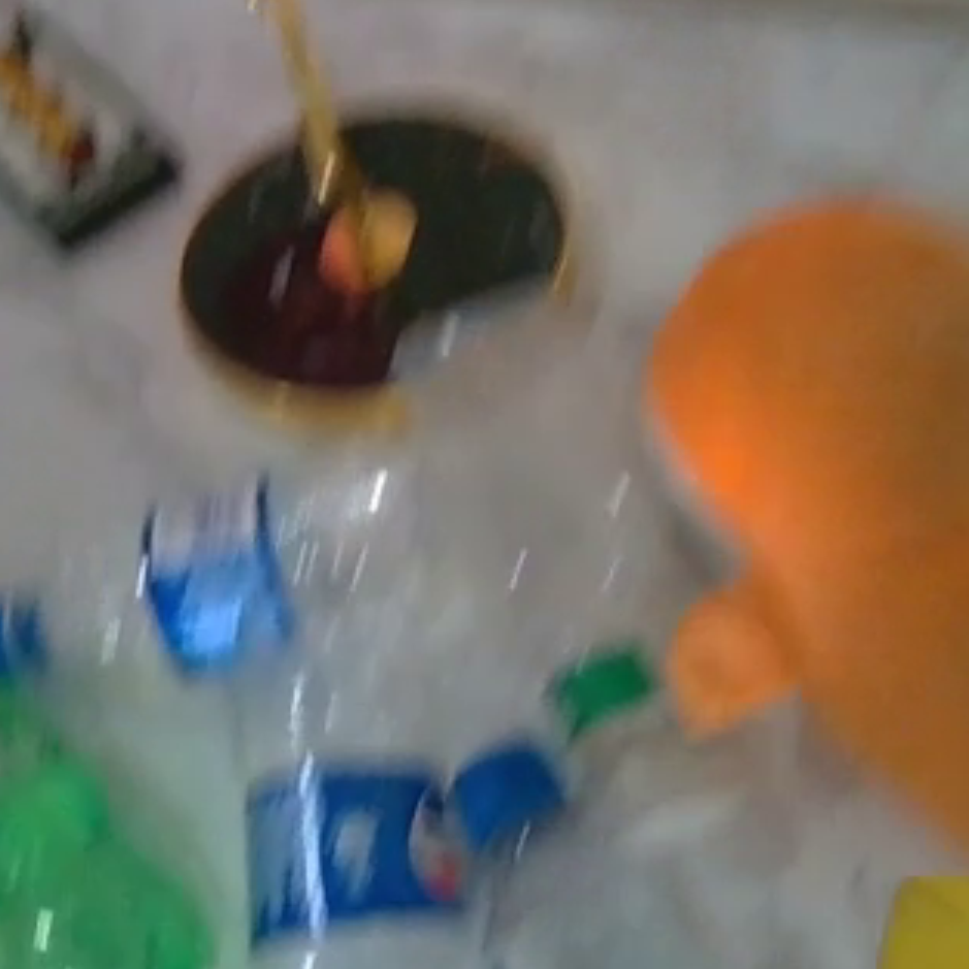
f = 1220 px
From the camera's spot, on which side of the orange toy should I tell someone to look for the bottle at (85, 948), left or right?
Left.
If the photo is cropped starting at the lower edge, would the orange toy be removed before the bottle at (85, 948)?
No.
If the orange toy were pushed to the left in the image, would it end up nearer the photo's centre?
Yes.
Suppose the bottle at (85, 948) and the blue cap at (503, 794) switched positions. On which side of the blue cap at (503, 794) would the bottle at (85, 948) then be, left or right?
Right.
Which would you need a smaller bag to carry, the blue cap at (503, 794) or the bottle at (85, 948)?
The blue cap.
